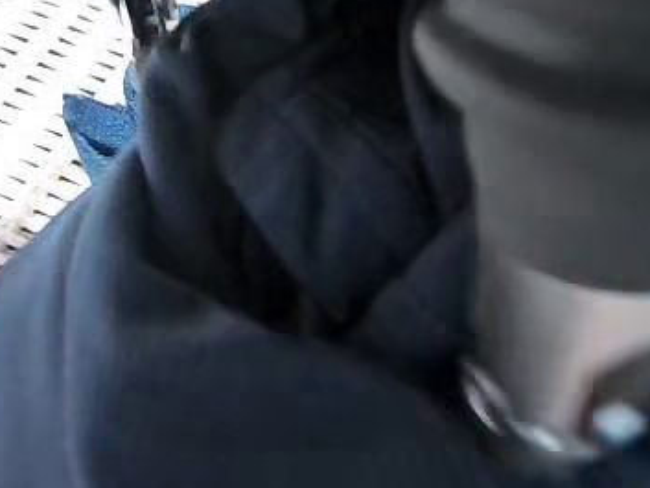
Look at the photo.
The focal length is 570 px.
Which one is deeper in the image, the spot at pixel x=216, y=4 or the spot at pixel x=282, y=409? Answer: spot at pixel x=216, y=4
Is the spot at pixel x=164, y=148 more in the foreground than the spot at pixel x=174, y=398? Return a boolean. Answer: False
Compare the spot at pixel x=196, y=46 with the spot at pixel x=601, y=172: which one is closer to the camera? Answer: spot at pixel x=601, y=172
